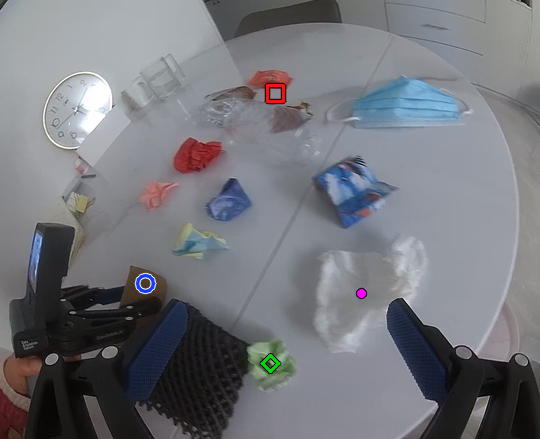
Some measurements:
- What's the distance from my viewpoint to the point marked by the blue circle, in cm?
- 24.0 centimeters
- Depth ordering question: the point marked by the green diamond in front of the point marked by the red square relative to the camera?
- Yep
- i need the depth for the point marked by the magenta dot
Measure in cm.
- 18.8 centimeters
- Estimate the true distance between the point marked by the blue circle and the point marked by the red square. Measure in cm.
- 37.7 centimeters
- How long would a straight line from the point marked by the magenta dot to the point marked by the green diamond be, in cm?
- 9.5 centimeters
